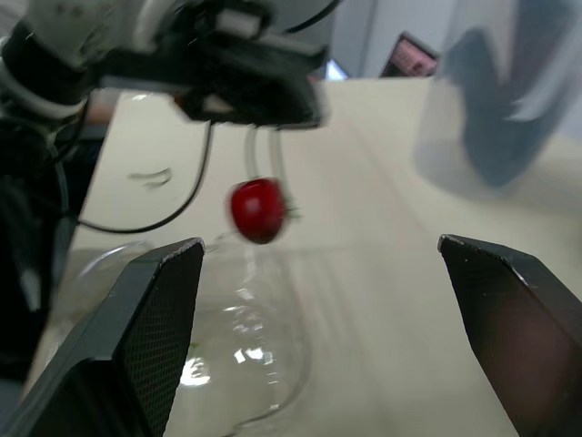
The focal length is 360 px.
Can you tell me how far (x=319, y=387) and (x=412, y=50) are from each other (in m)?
0.95

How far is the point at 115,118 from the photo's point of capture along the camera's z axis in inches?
22.48

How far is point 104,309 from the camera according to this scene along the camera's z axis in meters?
0.06

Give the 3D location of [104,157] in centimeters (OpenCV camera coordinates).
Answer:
(-26.2, -8.9, 49.6)

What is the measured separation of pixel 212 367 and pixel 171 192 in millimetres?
231

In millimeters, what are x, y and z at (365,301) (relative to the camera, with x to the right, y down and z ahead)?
(70, 77, 337)

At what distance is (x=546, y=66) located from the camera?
1.145ft

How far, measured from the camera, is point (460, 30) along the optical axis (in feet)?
1.31

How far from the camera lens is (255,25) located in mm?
160

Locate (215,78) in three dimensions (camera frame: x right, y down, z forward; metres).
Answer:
(-0.036, -0.066, 0.166)

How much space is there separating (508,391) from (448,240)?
3.9 cm

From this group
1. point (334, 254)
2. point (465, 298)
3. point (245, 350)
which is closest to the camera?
point (465, 298)

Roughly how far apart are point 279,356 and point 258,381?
26mm

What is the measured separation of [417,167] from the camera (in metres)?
0.51

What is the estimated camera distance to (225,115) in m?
0.18

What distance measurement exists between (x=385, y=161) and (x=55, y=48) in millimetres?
410

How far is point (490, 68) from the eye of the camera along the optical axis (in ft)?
1.25

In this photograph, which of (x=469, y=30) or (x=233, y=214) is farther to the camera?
(x=469, y=30)

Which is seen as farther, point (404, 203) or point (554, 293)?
point (404, 203)

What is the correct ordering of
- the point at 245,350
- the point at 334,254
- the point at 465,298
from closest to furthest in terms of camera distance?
the point at 465,298
the point at 245,350
the point at 334,254

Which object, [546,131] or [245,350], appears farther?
[546,131]

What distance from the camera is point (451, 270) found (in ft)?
0.32
